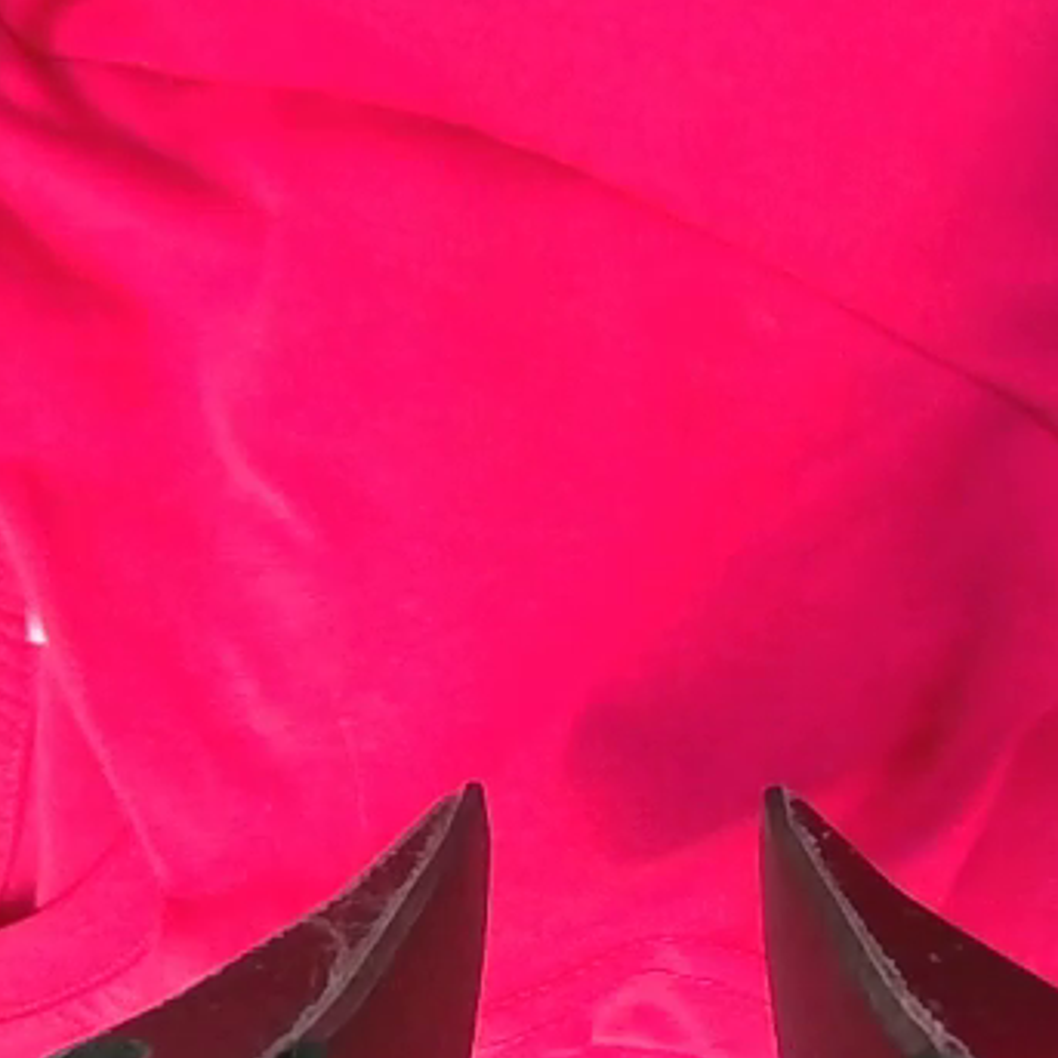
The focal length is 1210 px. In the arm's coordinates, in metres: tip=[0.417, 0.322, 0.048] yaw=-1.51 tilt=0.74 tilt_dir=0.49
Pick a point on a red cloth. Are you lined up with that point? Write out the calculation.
Red cloth: at (1000, 384)
Spot straight below the gripper: (682, 771)
Error right in the image ≈ 0.041 m
Error up in the image ≈ 0.054 m
Image right, in the arm's axes = (cos(yaw), sin(yaw)) = (cos(-1.51), sin(-1.51)) = (0.061, -0.998)
Image up, in the arm's axes = (-sin(yaw), cos(yaw)) = (0.998, 0.061)
Move = error right · image right + error up · image up = 0.041 · (0.061, -0.998) + 0.054 · (0.998, 0.061) = (0.056, -0.038) m
Target = tip + move = (0.417, 0.322) + (0.056, -0.038) = (0.473, 0.284) m
Distance to move = √(0.056² + (-0.038)²) = 0.068 m
Lined up (within 0.02 m)? 0.068 ≥ 0.02, so no
